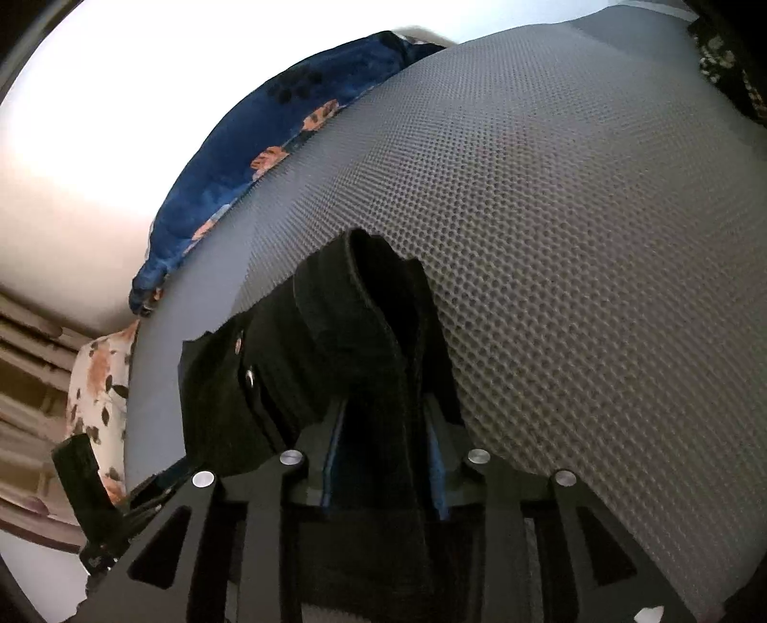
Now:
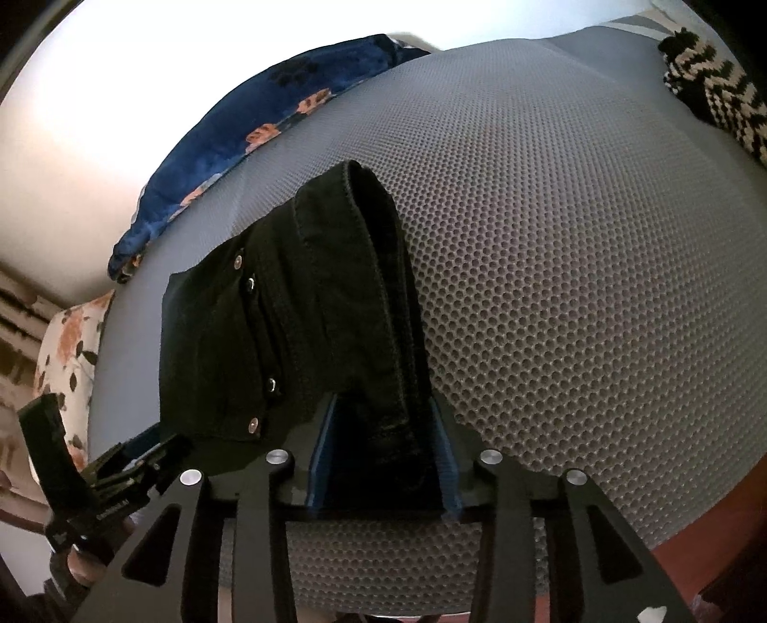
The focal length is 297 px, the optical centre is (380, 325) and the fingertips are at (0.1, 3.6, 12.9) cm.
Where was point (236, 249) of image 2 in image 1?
[239, 329]
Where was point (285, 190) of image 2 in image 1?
[297, 225]
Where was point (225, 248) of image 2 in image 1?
[231, 325]
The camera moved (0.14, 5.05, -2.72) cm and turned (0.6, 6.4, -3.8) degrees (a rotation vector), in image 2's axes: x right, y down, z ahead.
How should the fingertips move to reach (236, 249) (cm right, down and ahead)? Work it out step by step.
Match in image 1: (239, 329)
Lens distortion: too large to triangulate
Depth by eye ≈ 18.7 cm
Right of the camera ≈ -10.2 cm
Down from the camera ≈ -5.3 cm
From the fingertips = (right, down, depth) − fingertips = (-10.2, -5.3, 18.7) − (0.1, 3.6, 12.9) = (-10.3, -8.9, 5.8) cm
Between the fingers? no
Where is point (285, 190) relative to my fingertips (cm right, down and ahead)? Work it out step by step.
Match in image 1: (297, 225)
Lens distortion: too large to triangulate
Depth by eye ≈ 28.8 cm
Right of the camera ≈ -10.4 cm
Down from the camera ≈ -14.7 cm
From the fingertips = (right, down, depth) − fingertips = (-10.4, -14.7, 28.8) − (0.1, 3.6, 12.9) = (-10.5, -18.3, 15.9) cm
Between the fingers? no
